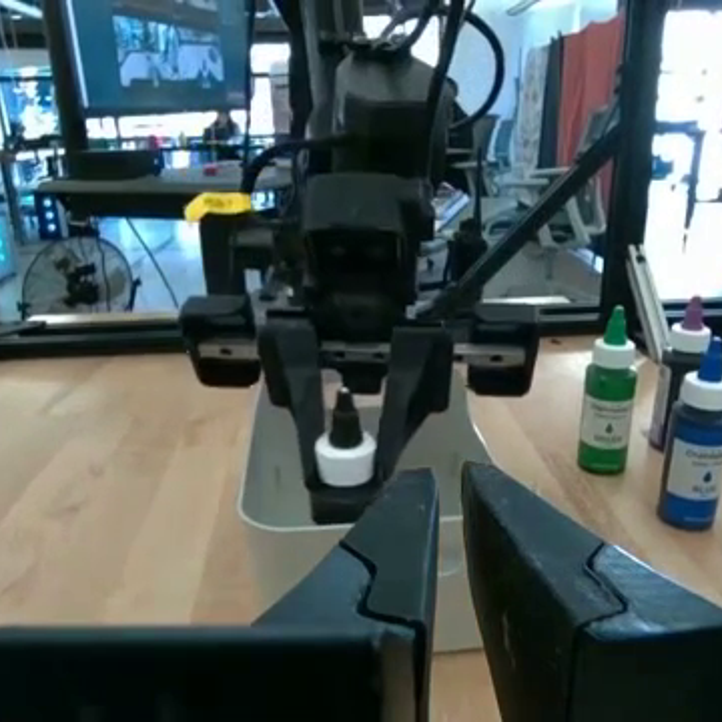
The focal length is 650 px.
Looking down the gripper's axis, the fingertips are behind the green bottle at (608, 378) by 32.4cm.
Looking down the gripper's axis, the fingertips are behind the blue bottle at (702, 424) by 25.4cm.
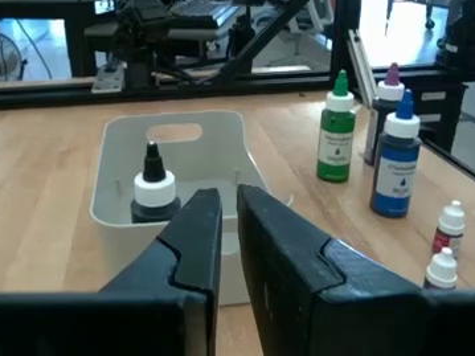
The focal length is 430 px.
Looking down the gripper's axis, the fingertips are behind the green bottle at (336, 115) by 32.6cm.
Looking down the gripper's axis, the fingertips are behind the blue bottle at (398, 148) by 25.6cm.
